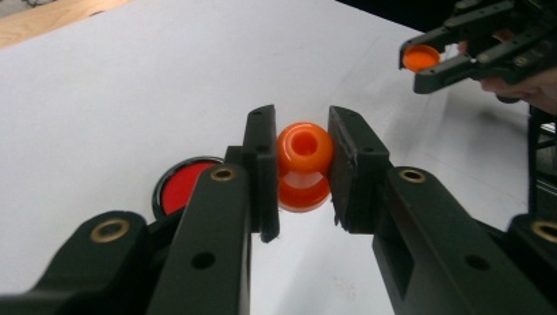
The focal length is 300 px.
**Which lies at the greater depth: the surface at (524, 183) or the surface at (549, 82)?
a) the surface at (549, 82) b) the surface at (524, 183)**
b

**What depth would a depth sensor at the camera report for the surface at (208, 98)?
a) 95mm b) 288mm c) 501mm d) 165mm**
b

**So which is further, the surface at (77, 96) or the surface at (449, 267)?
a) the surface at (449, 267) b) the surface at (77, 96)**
b

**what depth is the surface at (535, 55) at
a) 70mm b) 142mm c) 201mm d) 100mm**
c

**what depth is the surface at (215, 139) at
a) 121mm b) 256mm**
b

